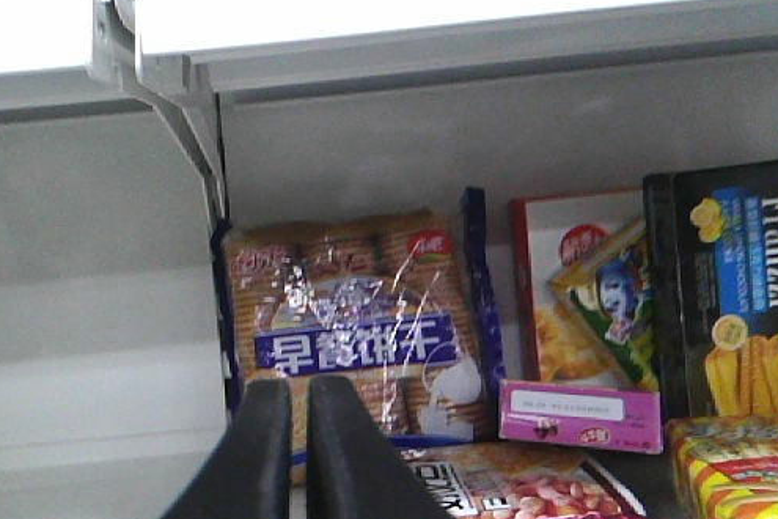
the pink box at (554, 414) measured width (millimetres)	33
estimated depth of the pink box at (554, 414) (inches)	17
